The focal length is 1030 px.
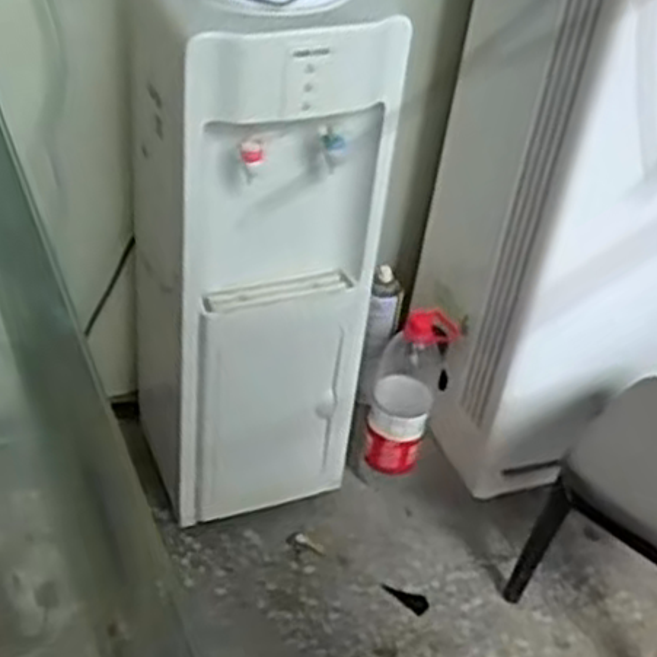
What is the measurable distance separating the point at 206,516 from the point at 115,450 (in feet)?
3.357

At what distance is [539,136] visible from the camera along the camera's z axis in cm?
119.6

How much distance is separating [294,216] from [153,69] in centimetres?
23.4

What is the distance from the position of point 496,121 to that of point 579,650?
28.13 inches

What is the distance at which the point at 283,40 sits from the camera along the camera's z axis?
1026mm

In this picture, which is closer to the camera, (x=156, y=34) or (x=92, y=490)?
(x=92, y=490)

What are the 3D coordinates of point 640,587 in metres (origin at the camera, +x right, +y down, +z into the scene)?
(0.436, 0.363, 1.458)

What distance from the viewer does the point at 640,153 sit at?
122.2cm

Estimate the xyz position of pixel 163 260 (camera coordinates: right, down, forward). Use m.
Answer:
(-0.224, -0.093, 1.392)

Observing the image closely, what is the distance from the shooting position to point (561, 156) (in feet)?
3.934

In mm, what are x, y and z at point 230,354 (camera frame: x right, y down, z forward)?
(-121, 33, 1271)

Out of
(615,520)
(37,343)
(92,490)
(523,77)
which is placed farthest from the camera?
(523,77)

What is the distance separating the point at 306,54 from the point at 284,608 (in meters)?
0.737

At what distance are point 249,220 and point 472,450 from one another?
0.555 meters

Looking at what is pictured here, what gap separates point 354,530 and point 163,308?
0.420 meters

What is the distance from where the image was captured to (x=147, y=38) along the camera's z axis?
1.132 metres

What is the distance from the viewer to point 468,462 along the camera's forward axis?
1547 mm

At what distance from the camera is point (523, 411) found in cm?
145.2

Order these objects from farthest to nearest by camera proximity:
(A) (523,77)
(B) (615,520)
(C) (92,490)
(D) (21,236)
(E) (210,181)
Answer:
(A) (523,77) → (B) (615,520) → (E) (210,181) → (D) (21,236) → (C) (92,490)

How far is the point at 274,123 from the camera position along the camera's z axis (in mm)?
1074

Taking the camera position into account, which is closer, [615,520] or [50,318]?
[50,318]

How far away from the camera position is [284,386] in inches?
53.02

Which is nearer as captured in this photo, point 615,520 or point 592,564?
point 615,520
